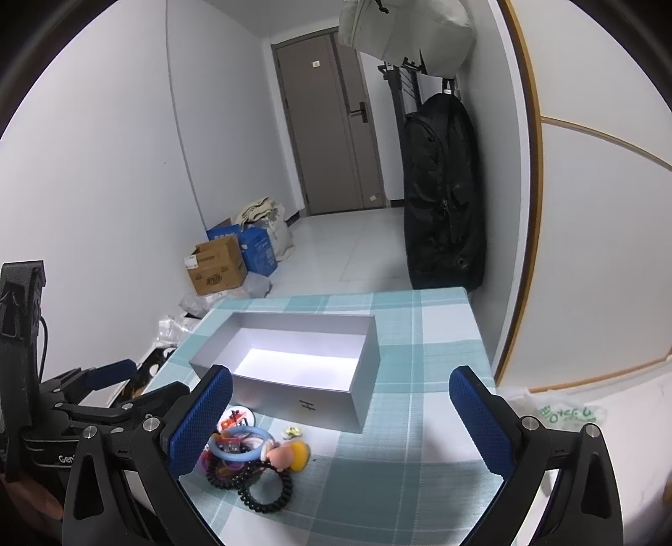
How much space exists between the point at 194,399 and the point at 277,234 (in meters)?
1.668

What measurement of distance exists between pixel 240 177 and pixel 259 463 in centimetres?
188.9

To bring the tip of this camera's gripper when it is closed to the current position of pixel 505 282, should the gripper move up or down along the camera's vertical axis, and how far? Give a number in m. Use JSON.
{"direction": "up", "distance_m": 0.051}

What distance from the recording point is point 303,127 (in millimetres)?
2184

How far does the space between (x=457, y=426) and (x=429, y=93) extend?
1.239 metres

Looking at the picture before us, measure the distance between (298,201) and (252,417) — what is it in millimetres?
2629

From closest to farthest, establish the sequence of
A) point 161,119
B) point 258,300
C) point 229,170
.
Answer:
1. point 258,300
2. point 161,119
3. point 229,170

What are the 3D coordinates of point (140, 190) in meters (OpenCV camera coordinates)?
(-0.934, -0.468, 0.857)

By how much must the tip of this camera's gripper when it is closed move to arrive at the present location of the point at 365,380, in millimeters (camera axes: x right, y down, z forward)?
(20, 42, 91)

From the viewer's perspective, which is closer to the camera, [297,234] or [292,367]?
[292,367]

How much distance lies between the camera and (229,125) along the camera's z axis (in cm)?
145.2

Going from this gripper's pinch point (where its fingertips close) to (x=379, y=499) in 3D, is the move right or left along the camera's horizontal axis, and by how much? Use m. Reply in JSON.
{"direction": "right", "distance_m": 0.027}

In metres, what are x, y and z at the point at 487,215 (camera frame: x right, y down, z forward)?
(0.287, -0.149, 0.439)

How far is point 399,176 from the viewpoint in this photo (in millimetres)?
2281

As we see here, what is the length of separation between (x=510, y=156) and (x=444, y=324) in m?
0.261

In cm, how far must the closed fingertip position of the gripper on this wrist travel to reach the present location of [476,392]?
6.9

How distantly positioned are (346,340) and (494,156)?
0.381 m

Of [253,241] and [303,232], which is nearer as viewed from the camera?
[253,241]

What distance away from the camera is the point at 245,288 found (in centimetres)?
121.7

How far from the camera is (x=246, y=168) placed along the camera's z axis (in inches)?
67.73

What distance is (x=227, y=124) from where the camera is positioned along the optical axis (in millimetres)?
1429

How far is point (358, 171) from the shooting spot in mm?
2344

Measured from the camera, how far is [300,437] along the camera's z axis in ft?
0.696

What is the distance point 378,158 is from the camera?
2228mm

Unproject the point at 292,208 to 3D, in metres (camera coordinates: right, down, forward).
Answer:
(-0.510, -0.849, 2.533)

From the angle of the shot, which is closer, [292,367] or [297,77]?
[292,367]

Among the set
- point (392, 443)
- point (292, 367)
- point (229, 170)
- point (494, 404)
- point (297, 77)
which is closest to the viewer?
point (494, 404)
